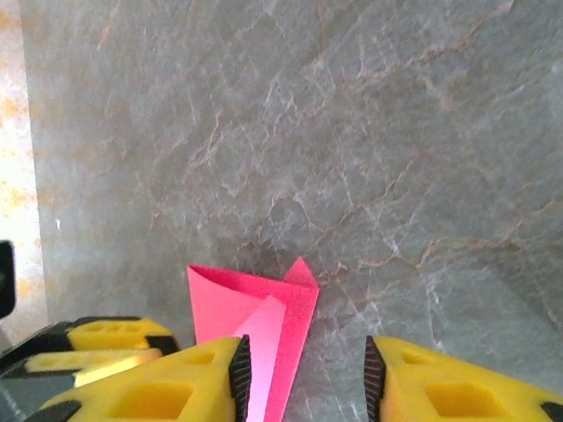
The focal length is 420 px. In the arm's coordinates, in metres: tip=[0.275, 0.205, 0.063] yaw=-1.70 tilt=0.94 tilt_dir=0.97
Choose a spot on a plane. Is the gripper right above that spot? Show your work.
Plane: pixel (240, 300)
Spot straight below the gripper: (435, 310)
Error right in the image ≈ -0.081 m
Error up in the image ≈ -0.014 m (as if seen from straight overhead; perspective puts the point's pixel above the landing spot)
Image right, in the arm's axes = (cos(yaw), sin(yaw)) = (cos(-1.70), sin(-1.70)) = (-0.129, -0.992)
Image up, in the arm's axes = (-sin(yaw), cos(yaw)) = (0.992, -0.129)
Move = error right × image right + error up × image up = -0.081 × (-0.129, -0.992) + (-0.014) × (0.992, -0.129) = (-0.003, 0.082) m
New position = tip + move = (0.275, 0.205) + (-0.003, 0.082) = (0.272, 0.287) m
Distance to move = √((-0.003)² + 0.082²) = 0.082 m
Lined up (within 0.02 m)? 0.082 ≥ 0.02, so no
